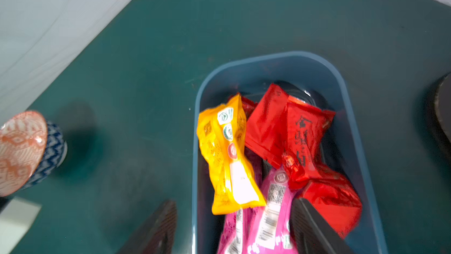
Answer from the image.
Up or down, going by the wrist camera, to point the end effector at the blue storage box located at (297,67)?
up
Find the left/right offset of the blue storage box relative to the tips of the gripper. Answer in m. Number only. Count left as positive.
-0.086
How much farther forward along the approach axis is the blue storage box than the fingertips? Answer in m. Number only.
0.170
